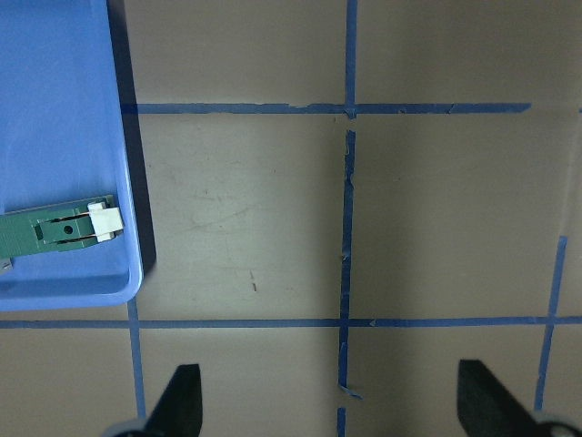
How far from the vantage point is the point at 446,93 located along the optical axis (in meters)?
0.427

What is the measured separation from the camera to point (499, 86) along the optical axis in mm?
426

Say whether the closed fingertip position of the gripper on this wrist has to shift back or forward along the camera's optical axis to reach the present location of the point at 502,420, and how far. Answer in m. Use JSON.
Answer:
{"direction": "back", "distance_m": 0.047}

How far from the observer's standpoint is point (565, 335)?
49.4 cm

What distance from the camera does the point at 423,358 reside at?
0.498m

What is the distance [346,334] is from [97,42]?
40.6 centimetres

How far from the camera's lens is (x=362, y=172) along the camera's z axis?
0.445m

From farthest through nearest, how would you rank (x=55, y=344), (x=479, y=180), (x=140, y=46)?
(x=55, y=344), (x=479, y=180), (x=140, y=46)

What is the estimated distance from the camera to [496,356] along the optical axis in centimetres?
49.9

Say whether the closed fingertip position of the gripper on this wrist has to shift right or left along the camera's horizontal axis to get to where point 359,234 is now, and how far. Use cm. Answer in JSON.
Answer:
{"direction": "right", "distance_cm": 5.9}

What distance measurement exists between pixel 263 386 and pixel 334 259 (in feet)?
0.590

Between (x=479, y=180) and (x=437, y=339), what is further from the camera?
(x=437, y=339)

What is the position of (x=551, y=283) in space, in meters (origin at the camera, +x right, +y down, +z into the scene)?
(0.292, 0.075, 0.478)

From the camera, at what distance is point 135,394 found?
50.4 cm

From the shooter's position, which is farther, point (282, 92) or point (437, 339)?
point (437, 339)

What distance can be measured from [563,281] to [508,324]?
0.077 metres

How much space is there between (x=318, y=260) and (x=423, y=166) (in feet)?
0.497

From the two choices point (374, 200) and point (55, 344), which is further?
point (55, 344)

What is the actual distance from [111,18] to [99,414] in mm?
448

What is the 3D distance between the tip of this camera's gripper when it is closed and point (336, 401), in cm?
38.8

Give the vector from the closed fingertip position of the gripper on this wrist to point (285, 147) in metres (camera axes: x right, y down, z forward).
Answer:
(-0.021, -0.131, 0.277)

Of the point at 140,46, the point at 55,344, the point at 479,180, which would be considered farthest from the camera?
the point at 55,344

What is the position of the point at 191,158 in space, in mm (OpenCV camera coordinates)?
(-108, -61, 439)

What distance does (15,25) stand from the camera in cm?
40.6

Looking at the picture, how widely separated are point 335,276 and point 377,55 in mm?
237

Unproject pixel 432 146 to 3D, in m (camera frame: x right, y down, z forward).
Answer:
(0.144, -0.075, 0.440)

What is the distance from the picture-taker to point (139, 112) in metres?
0.427
